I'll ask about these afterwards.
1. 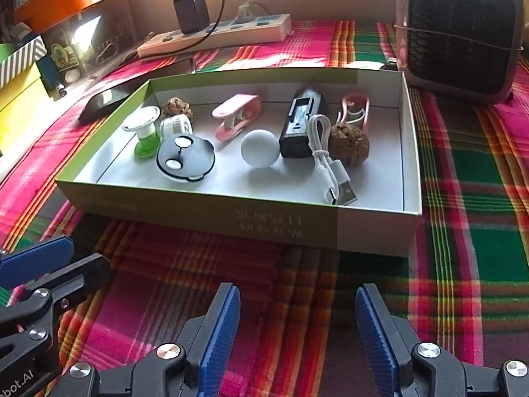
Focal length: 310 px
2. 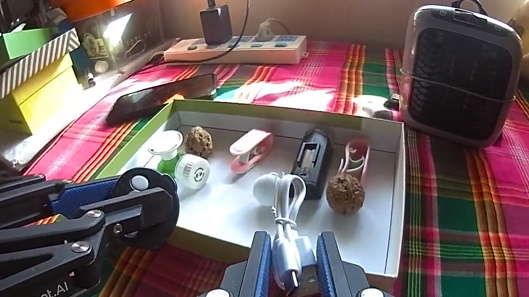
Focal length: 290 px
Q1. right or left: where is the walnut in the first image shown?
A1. right

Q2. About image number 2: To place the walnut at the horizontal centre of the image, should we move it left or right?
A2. left

